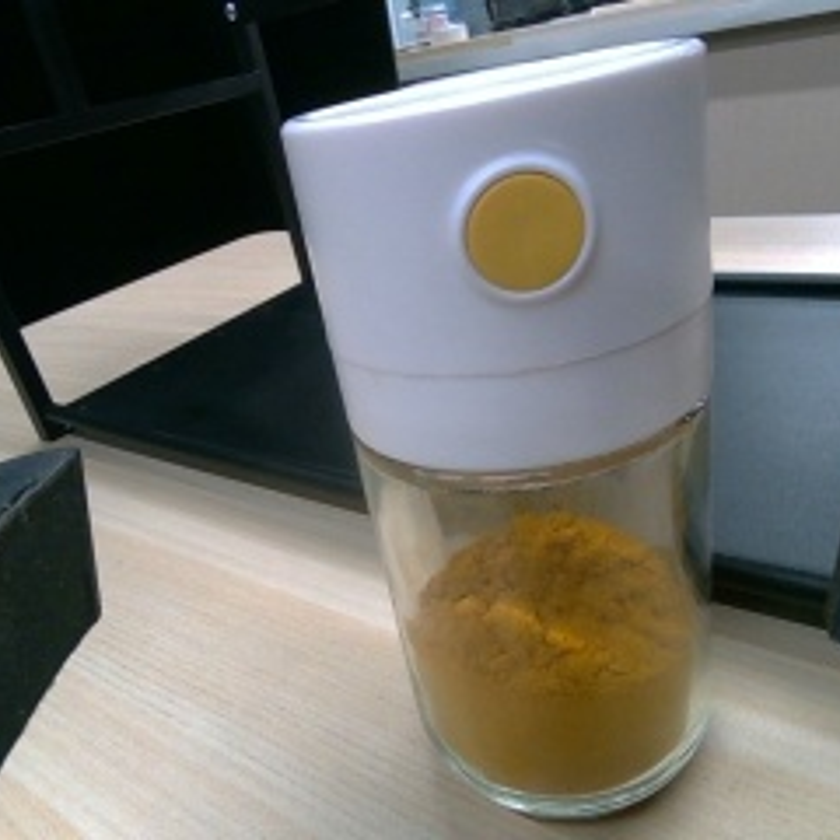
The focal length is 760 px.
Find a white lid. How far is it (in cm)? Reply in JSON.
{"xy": [498, 183], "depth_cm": 9.7}
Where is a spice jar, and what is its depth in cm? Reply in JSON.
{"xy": [519, 330], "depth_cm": 10.5}
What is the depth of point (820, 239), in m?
0.45
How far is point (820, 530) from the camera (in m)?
0.21
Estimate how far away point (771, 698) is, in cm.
17.4
